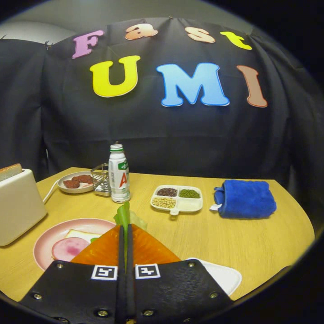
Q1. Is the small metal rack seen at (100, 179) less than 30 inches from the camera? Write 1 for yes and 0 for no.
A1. 1

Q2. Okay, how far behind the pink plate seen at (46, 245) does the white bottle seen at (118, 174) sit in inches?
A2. ~9 inches.

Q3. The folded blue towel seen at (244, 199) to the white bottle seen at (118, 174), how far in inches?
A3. ~15 inches.

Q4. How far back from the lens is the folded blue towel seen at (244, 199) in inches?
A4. ~13 inches.

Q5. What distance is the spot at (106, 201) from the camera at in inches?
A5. ~17 inches.

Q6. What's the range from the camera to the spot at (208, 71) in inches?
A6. ~22 inches.

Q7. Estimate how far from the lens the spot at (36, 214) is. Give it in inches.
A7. ~10 inches.

